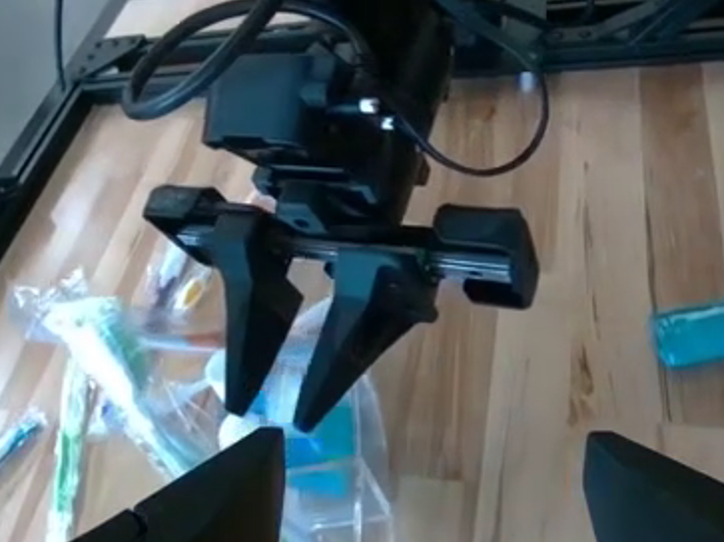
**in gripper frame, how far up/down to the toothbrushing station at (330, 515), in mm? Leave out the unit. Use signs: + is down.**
128

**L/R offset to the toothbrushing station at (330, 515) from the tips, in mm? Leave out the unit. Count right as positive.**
-33

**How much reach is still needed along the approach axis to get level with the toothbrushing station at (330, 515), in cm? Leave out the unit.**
18

